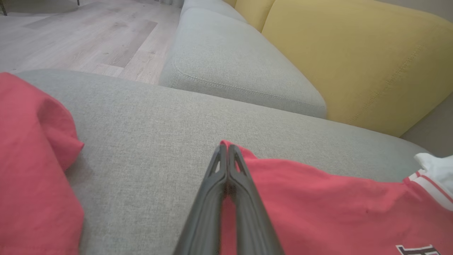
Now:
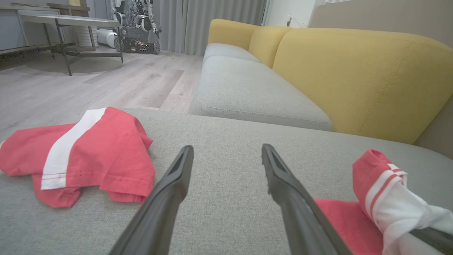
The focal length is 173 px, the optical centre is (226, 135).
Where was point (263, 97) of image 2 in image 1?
[255, 69]
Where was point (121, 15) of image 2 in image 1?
out of view
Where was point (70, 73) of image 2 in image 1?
[4, 12]
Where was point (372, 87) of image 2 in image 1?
[381, 72]
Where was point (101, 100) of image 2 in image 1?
[47, 51]
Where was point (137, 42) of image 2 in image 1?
out of view
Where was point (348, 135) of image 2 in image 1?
[353, 129]
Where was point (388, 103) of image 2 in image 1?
[393, 92]
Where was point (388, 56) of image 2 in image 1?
[406, 37]
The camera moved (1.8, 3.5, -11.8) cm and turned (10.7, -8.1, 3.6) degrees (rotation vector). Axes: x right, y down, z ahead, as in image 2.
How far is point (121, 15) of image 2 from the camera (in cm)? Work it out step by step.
In image 1: out of view, so can't triangulate
Depth ≈ 282.4 cm
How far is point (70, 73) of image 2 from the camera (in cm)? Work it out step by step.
In image 1: (4, 12)
Lens distortion: too large to triangulate
Depth ≈ 150.2 cm
